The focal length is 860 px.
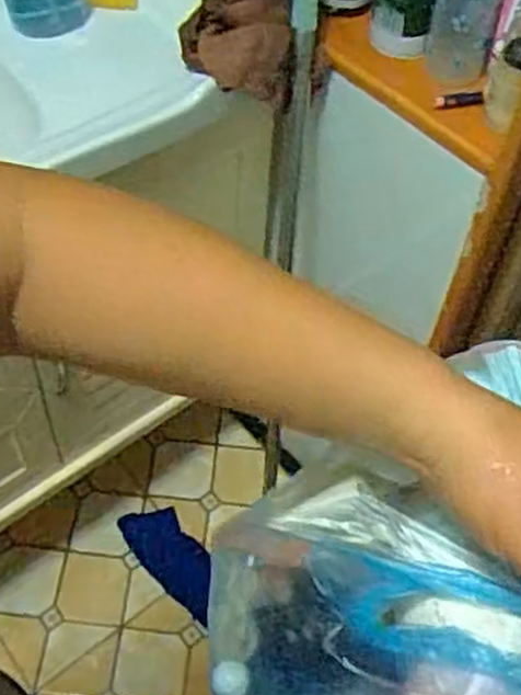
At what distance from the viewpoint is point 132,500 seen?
1.446 m

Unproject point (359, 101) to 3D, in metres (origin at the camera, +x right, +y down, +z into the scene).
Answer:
(0.101, -0.249, 0.863)

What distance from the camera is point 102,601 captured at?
4.487ft

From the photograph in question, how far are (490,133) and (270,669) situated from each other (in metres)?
0.595

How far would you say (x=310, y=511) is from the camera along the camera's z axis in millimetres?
392

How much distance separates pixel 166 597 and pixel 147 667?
103 mm

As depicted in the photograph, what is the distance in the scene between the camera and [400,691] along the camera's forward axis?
35.1 centimetres

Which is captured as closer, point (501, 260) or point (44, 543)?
point (501, 260)

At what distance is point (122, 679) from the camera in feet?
4.310

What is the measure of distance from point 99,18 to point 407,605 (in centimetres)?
85.1

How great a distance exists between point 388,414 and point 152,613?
1.127m

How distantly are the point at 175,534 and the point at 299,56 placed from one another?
82.8 cm

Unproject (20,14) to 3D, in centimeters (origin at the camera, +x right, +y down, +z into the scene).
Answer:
(-27.7, -38.3, 96.7)

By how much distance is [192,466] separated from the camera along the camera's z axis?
57.60 inches

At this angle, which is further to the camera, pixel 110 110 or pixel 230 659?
pixel 110 110

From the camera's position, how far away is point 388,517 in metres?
0.385

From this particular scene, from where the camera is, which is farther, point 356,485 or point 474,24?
point 474,24

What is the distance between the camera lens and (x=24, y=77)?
0.985 metres

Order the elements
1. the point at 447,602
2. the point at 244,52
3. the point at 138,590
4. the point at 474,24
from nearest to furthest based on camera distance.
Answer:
the point at 447,602 < the point at 474,24 < the point at 244,52 < the point at 138,590

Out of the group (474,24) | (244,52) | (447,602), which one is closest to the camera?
(447,602)

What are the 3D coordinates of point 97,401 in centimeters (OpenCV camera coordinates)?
(-21.9, 7.2, 116.4)

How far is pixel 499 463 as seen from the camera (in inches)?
12.21
